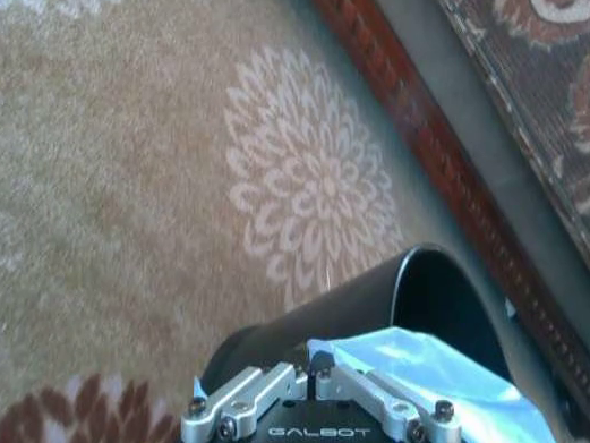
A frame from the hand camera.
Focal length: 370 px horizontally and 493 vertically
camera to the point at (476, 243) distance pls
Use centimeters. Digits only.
84.3

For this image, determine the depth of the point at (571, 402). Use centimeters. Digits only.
114.0

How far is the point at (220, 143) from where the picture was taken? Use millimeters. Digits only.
545

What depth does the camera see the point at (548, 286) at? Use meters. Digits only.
0.872

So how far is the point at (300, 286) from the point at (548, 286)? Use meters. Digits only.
0.663

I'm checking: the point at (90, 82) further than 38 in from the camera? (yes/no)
no

